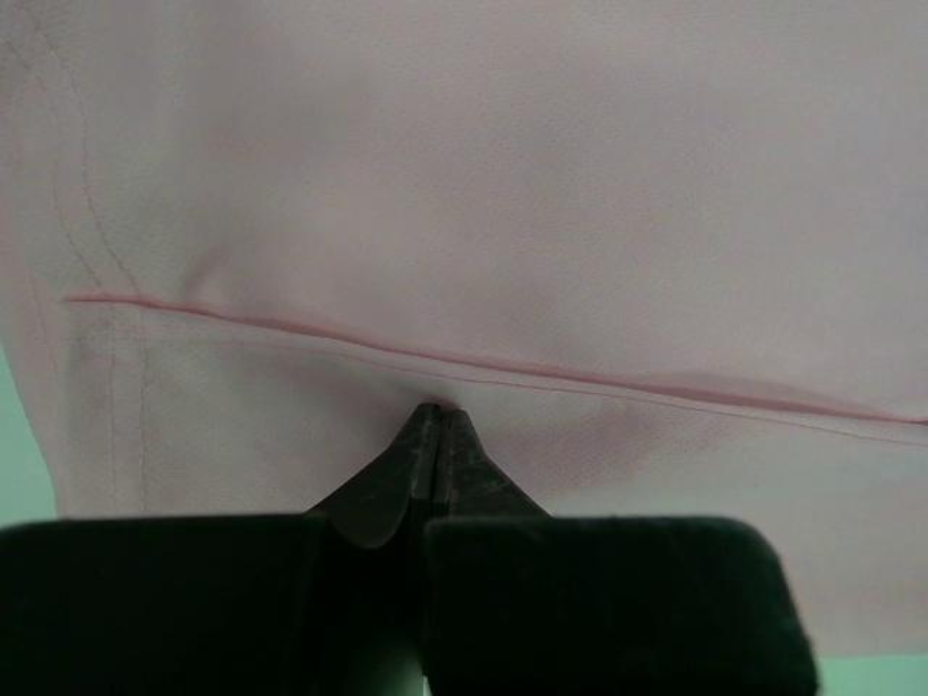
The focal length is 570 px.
[request] How far is the cloth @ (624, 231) beyond where the jaws currently end, along the gripper axis? Answer in cm. A rough figure will do. Don't use digits.
[reply] Three centimetres.
[request] Left or right of the claw is the cloth?
[reply] Right.
